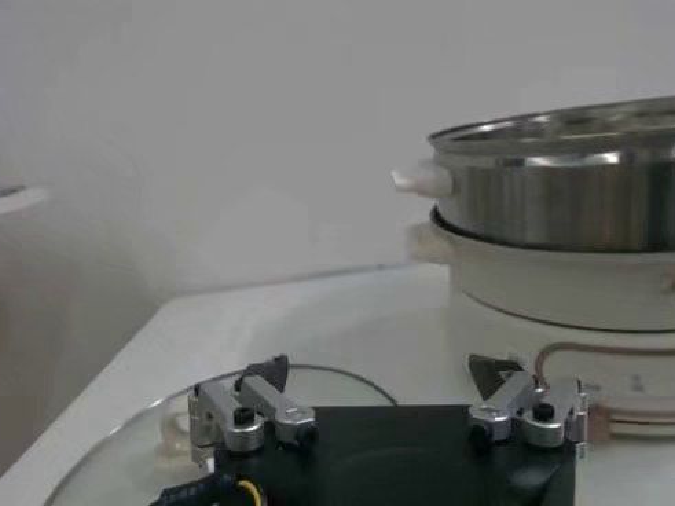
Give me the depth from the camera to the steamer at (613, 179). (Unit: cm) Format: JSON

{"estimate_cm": 26.0}

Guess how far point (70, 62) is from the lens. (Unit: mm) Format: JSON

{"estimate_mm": 663}

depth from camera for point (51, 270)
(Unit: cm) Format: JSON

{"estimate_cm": 76.2}

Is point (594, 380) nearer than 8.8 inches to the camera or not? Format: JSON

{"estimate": false}

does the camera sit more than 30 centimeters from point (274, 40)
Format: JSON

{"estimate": true}

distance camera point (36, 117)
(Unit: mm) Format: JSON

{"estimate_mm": 688}

